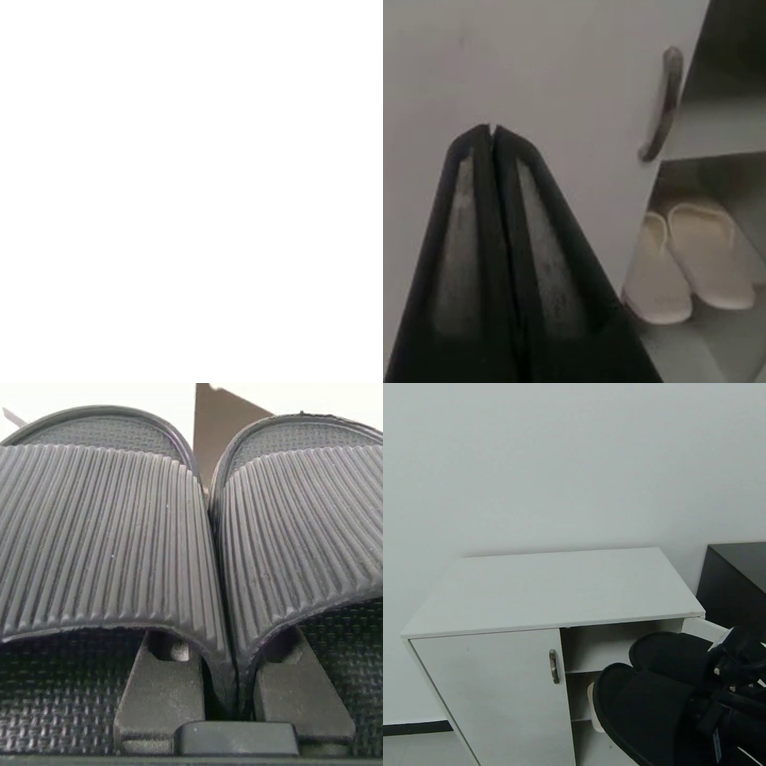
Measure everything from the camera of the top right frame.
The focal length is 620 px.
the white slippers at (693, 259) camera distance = 87 centimetres
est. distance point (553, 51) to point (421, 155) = 12 centimetres
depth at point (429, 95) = 41 centimetres
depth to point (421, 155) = 44 centimetres
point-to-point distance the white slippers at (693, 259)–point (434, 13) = 59 centimetres
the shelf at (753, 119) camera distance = 74 centimetres
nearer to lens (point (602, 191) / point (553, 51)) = point (553, 51)
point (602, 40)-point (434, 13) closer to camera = point (434, 13)
